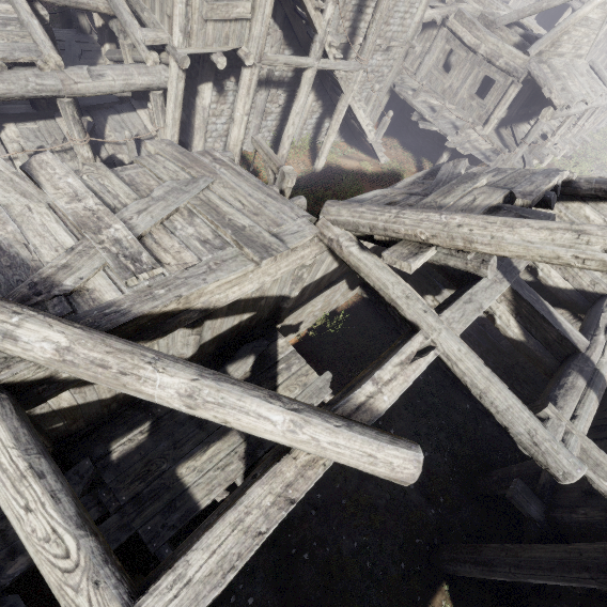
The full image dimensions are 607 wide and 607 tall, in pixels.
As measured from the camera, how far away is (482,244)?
4023 millimetres

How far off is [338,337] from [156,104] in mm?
8803

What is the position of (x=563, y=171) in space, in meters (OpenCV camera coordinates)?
(4.86, -2.46, 6.72)

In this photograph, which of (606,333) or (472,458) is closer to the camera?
(606,333)

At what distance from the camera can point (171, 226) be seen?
4.62 metres

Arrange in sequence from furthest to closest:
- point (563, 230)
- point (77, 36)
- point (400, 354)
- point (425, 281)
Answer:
point (77, 36) → point (425, 281) → point (400, 354) → point (563, 230)

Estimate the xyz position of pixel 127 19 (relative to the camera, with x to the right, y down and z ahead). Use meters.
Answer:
(-4.62, -7.40, 9.03)

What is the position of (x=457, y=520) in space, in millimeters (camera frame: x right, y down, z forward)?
(4080, 5784, 9048)

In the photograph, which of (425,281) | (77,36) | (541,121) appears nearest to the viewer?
(425,281)

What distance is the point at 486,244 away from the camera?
157 inches

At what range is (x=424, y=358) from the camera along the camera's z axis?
14.9 ft

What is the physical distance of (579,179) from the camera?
6965 millimetres

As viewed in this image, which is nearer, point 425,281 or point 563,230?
point 563,230

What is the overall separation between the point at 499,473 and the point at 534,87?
19251 mm

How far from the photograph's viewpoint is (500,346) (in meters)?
9.62

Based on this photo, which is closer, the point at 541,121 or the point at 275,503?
the point at 275,503

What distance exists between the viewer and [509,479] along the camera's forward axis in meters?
8.58

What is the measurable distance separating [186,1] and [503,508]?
50.0 ft

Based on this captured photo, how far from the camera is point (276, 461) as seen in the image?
3343 millimetres

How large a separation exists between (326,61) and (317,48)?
674 millimetres

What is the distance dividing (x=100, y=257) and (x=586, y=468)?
641cm

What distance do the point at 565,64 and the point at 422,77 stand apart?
6.88 m

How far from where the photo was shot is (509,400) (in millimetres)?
4555
